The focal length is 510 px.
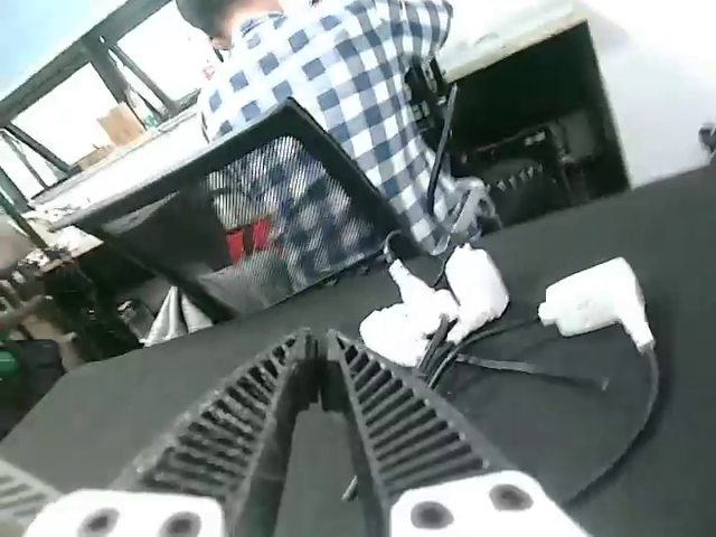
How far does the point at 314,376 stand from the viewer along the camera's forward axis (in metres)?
0.123

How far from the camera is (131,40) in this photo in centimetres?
175.3

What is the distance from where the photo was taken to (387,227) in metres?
0.648

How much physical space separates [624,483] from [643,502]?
0.037ft

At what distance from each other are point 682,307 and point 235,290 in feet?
1.760

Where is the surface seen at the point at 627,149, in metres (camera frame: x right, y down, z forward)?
(0.621, -0.256, 1.152)

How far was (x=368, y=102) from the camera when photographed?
69.7 cm

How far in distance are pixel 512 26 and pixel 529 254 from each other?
89.4cm

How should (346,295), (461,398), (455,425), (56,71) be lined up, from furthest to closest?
(56,71) → (346,295) → (461,398) → (455,425)

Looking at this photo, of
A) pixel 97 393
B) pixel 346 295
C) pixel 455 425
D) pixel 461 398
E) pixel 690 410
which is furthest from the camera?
pixel 97 393

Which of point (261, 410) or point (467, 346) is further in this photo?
point (467, 346)

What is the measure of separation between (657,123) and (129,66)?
1.645 metres

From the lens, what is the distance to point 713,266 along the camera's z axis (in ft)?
0.979

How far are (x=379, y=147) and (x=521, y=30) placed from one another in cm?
53.9

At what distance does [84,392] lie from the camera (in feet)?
2.191

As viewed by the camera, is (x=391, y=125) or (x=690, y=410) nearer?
(x=690, y=410)

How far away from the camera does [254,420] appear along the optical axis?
9.9cm

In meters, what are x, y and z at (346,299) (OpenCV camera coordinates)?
(-0.006, 0.037, 0.502)

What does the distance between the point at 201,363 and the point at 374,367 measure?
479 mm

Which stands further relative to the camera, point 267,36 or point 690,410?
point 267,36

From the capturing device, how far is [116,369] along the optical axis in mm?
672

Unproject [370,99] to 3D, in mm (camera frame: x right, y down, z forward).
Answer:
(26, -225, 699)

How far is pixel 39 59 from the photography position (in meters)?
1.751
